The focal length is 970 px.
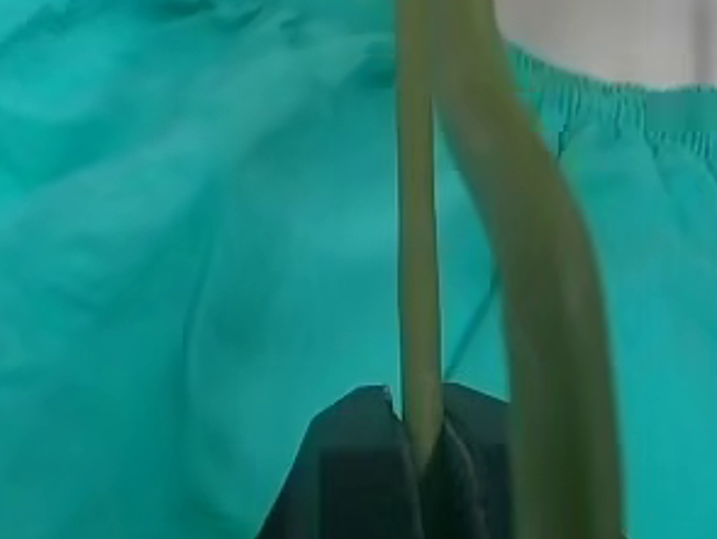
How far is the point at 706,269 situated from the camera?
0.243m

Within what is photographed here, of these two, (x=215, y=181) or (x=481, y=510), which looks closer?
(x=481, y=510)

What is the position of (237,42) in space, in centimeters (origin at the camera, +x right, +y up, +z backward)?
(-3.2, 6.0, -26.3)

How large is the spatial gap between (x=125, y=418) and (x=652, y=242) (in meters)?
0.136

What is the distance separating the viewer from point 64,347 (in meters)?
0.188

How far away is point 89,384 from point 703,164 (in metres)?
0.173

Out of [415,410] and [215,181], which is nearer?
[415,410]

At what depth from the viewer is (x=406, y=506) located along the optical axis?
6.9cm

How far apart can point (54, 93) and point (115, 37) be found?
0.027 meters

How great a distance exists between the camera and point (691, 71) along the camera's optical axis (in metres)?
0.351

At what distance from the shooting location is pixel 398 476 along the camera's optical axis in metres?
0.073

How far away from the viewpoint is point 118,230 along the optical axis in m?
0.205

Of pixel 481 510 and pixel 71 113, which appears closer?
pixel 481 510

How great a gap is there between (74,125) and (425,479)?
7.03 inches

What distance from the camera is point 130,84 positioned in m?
0.244

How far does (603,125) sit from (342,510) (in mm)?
216

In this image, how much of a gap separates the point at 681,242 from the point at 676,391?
1.72 inches

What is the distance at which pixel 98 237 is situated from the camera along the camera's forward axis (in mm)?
203

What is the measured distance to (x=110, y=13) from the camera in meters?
0.260

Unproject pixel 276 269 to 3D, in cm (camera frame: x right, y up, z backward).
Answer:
(-1.7, 0.0, -20.8)

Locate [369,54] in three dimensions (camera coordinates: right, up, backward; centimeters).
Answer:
(0.3, 5.5, -25.4)
